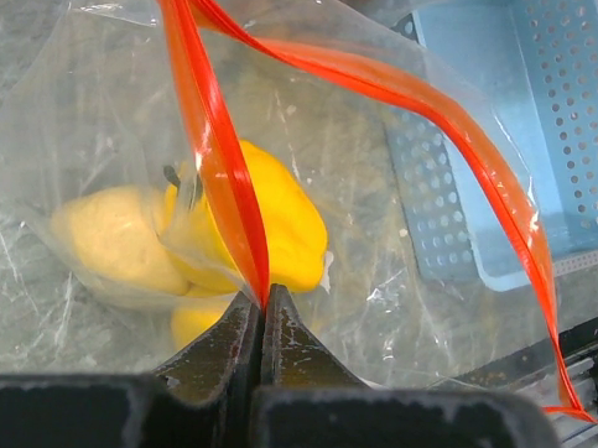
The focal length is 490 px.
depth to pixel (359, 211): 41.0 centimetres
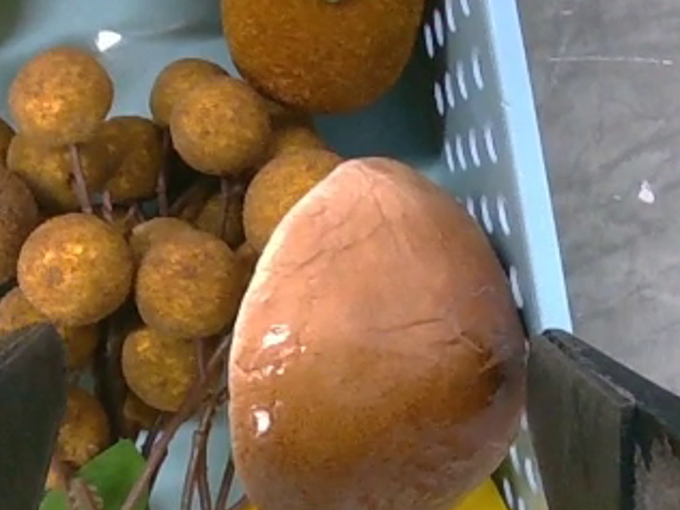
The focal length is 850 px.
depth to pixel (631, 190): 24.0 centimetres
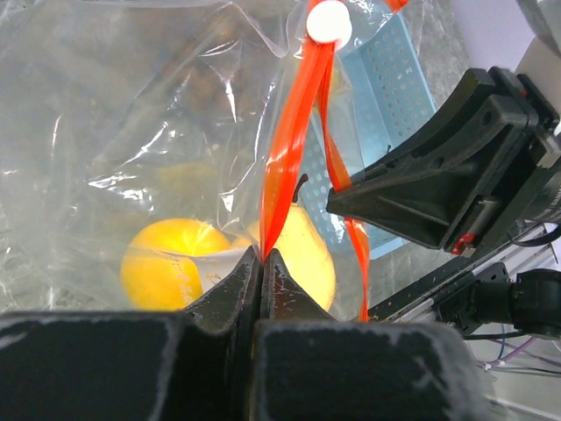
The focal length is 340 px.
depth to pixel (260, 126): 42.3 centimetres
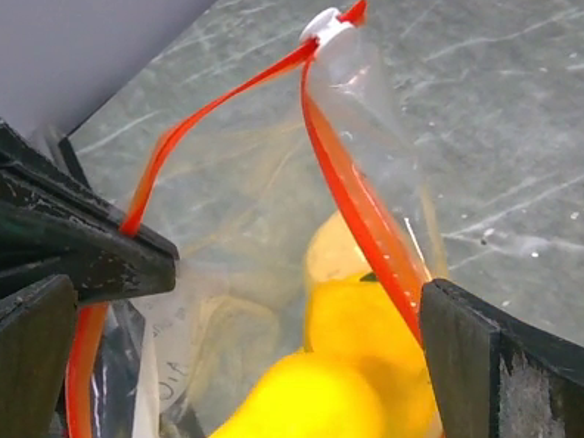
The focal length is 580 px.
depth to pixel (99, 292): 19.7 centimetres
